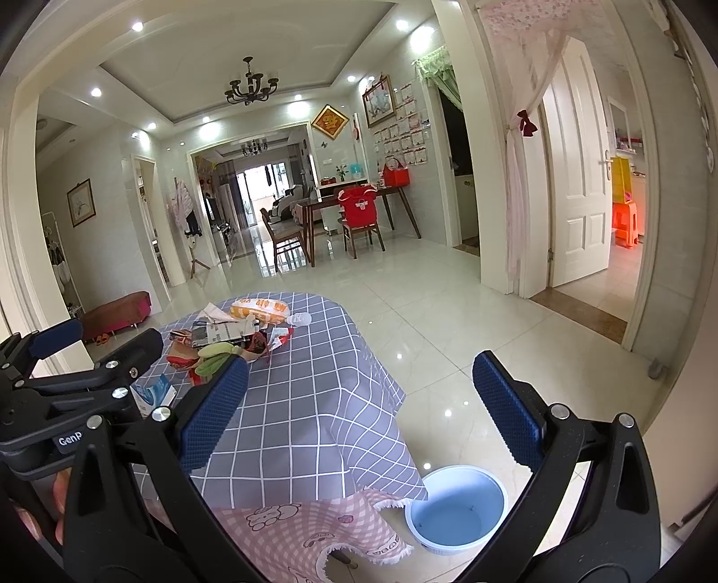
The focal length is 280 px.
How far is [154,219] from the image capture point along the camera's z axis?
334.3 cm

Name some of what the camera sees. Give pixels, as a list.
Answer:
- blue bin (456,509)

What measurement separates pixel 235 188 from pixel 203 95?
2.344m

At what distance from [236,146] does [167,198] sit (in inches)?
69.58

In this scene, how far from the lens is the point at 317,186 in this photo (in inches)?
178.56

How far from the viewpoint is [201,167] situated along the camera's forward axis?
4286 millimetres

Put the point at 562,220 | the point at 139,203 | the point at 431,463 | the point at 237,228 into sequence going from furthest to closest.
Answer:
the point at 237,228, the point at 139,203, the point at 562,220, the point at 431,463

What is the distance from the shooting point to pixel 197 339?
357 millimetres

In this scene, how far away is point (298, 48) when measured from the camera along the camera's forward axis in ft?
7.648

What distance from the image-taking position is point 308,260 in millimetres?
3484

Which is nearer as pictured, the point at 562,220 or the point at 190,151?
the point at 562,220

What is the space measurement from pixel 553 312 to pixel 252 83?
11.731 feet

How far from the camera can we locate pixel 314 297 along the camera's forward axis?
0.592 m

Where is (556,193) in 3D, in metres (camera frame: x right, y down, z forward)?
(1.304, -0.556, 1.443)

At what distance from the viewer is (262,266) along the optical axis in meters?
3.745

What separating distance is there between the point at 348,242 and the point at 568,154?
2994mm

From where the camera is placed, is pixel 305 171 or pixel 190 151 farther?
pixel 305 171

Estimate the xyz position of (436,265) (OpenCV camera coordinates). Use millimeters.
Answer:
(714, -107, 2552)
